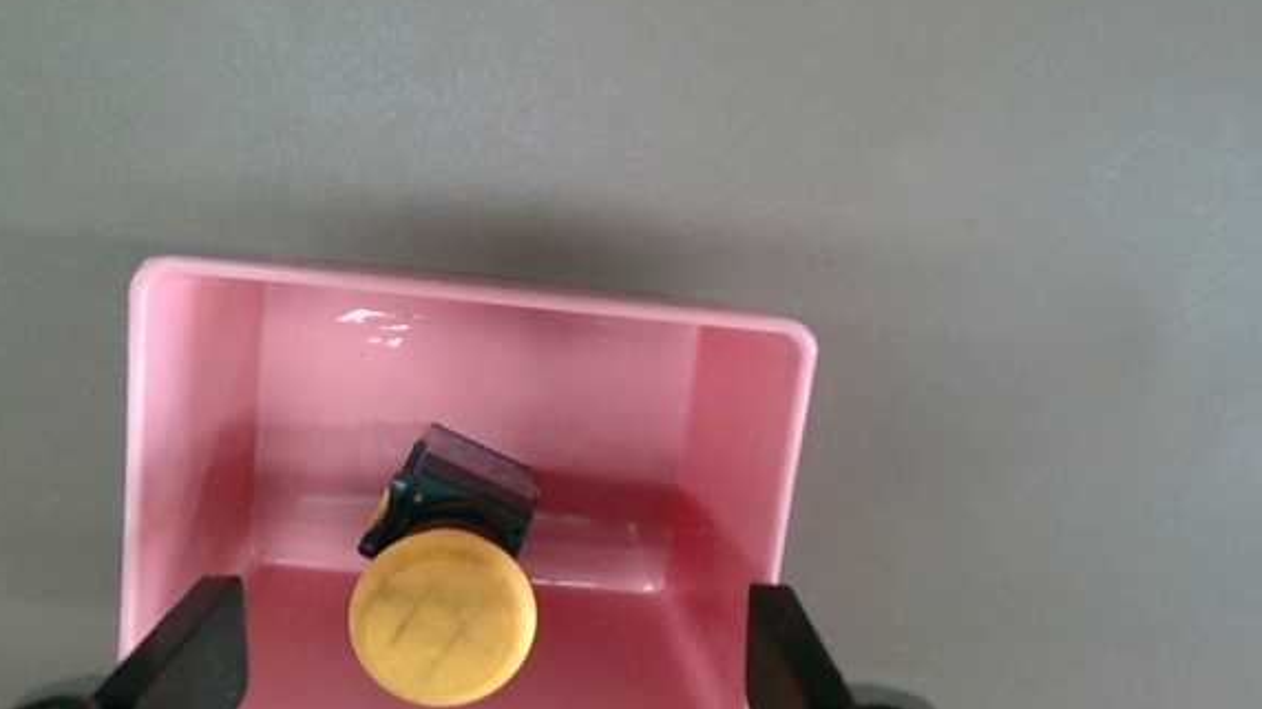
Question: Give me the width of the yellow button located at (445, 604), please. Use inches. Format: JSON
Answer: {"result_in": 1.5}

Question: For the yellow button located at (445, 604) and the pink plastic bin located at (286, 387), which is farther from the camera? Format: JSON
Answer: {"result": "pink plastic bin"}

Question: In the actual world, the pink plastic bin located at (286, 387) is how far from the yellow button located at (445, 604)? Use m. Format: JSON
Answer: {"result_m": 0.099}

